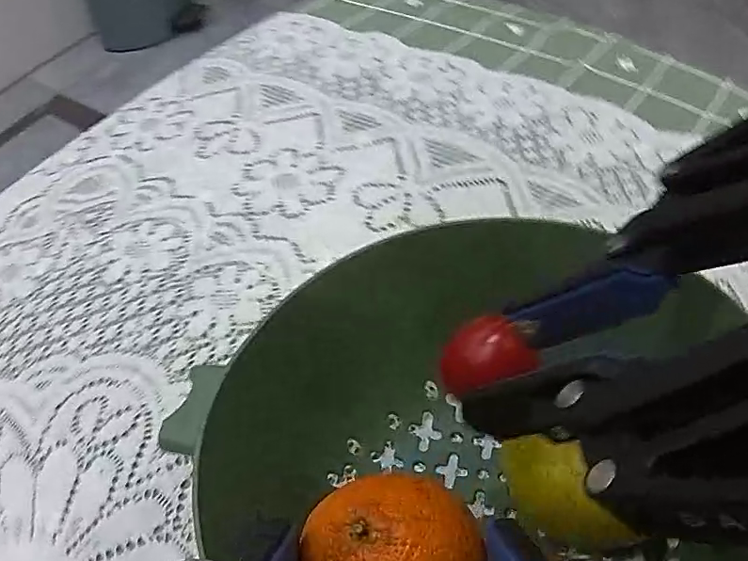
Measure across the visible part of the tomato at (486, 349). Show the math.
True span ~ 2.6 cm
Endpoints: (440, 365), (526, 337)
Span in pixels = sqrt((526 - 440)**2 + (365 - 337)**2) = 90 px
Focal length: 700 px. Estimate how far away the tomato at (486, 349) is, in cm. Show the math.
Distance from the camera = focal length * true span / span in pixels = 700 * 2.6 / 90 = 20.2 cm
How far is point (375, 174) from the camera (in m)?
0.41
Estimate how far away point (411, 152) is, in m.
0.41
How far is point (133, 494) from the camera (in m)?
0.29
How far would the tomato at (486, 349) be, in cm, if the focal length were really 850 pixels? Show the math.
Distance from the camera = focal length * true span / span in pixels = 850 * 2.6 / 90 = 24.6 cm
